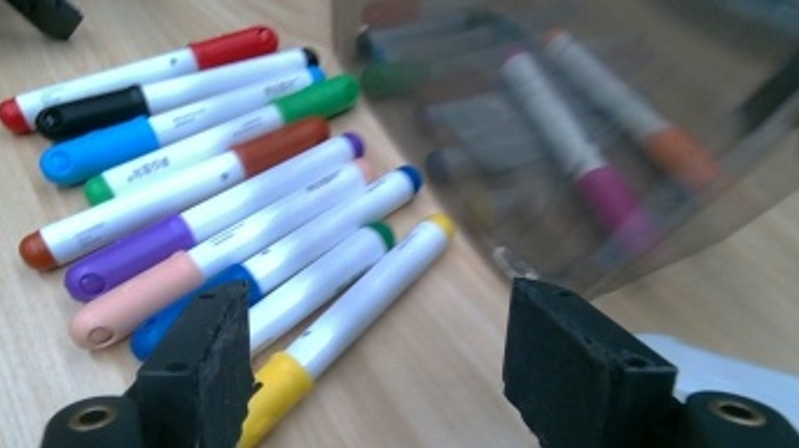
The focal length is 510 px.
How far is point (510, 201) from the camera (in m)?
0.187
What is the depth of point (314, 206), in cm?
20.5
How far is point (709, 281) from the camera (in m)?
0.219
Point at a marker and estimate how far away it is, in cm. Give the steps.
Location: (251, 40)
Endpoints: (3, 120), (271, 31)
Size in the image = sqrt((271 - 3)**2 + (120 - 31)**2) = 282 px
True size ~ 13.2 cm
Distance = focal length * true size / size in the image = 510 * 13.2 / 282 = 23.9 cm
